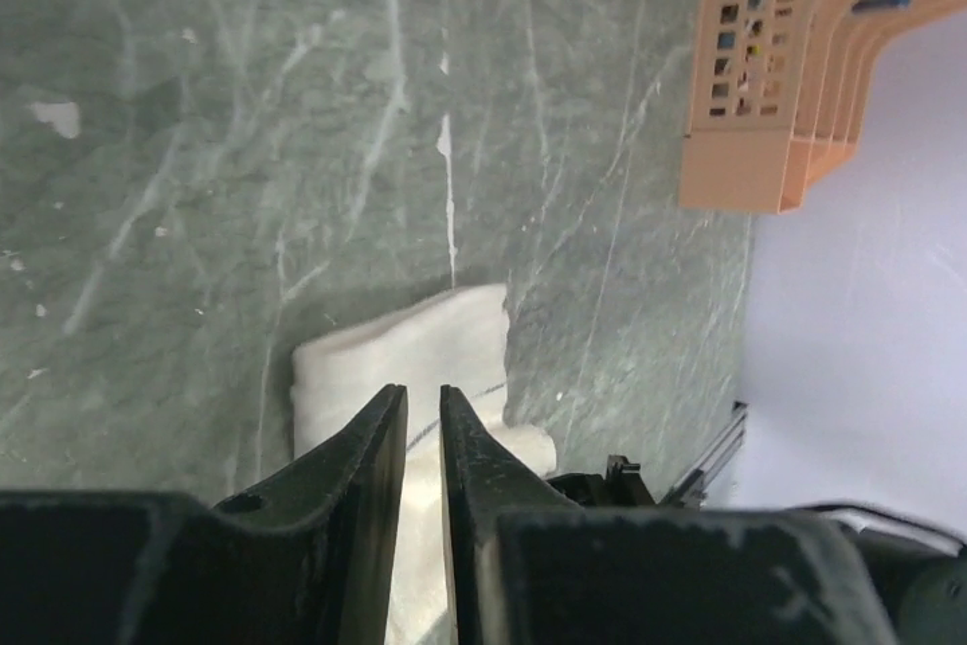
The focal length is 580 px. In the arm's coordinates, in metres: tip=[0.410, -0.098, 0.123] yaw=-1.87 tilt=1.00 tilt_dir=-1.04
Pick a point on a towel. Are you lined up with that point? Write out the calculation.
Towel: pixel (427, 348)
Spot straight below the gripper: (211, 323)
Error right in the image ≈ 0.110 m
Error up in the image ≈ -0.028 m
Image right, in the arm's axes = (cos(yaw), sin(yaw)) = (cos(-1.87), sin(-1.87)) = (-0.295, -0.956)
Image up, in the arm's axes = (-sin(yaw), cos(yaw)) = (0.956, -0.295)
Move = error right × image right + error up × image up = 0.110 × (-0.295, -0.956) + (-0.028) × (0.956, -0.295) = (-0.059, -0.097) m
New position = tip + move = (0.410, -0.098) + (-0.059, -0.097) = (0.351, -0.195) m
Length of the move = √((-0.059)² + (-0.097)²) = 0.114 m
Lined up (within 0.02 m)? 0.114 ≥ 0.02, so no
